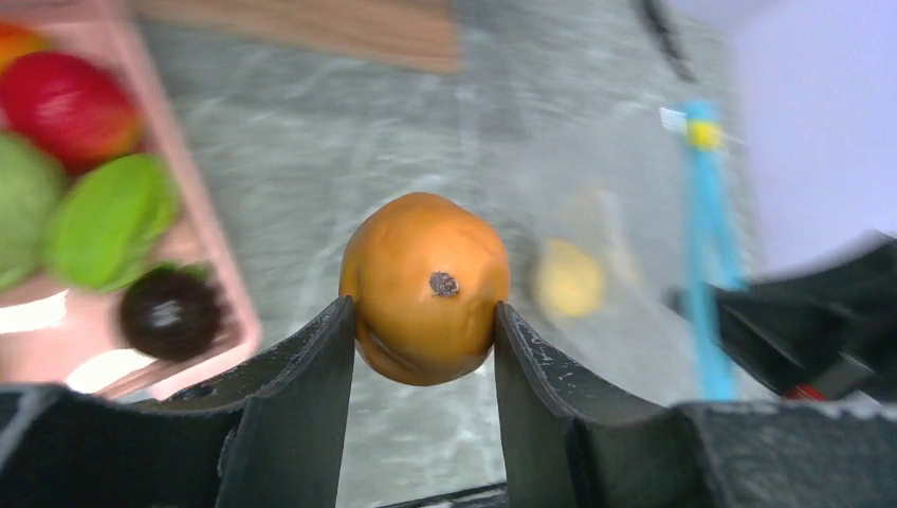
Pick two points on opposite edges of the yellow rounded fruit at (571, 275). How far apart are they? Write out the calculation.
Real size ≈ 7.7 cm
Endpoints: (564, 316), (576, 248)
Size in pixels = √((576 - 564)² + (316 - 248)²) = 69 px
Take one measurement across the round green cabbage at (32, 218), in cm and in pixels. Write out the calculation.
Real size ≈ 7.5 cm
Endpoints: (32, 145), (32, 273)
Size in pixels = 273 - 145 = 128 px
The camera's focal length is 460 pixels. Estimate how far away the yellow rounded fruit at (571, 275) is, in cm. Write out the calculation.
Distance = focal length · real size / size in pixels = 460 · 7.7 / 69 = 51.3 cm
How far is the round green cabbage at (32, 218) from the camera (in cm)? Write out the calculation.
Distance = focal length · real size / size in pixels = 460 · 7.5 / 128 = 27.0 cm
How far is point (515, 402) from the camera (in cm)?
9.9
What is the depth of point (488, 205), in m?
0.507
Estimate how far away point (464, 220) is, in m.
0.145
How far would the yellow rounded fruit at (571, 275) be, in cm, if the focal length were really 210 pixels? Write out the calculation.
Distance = focal length · real size / size in pixels = 210 · 7.7 / 69 = 23.4 cm
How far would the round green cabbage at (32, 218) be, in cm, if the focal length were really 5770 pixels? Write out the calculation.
Distance = focal length · real size / size in pixels = 5770 · 7.5 / 128 = 338.1 cm
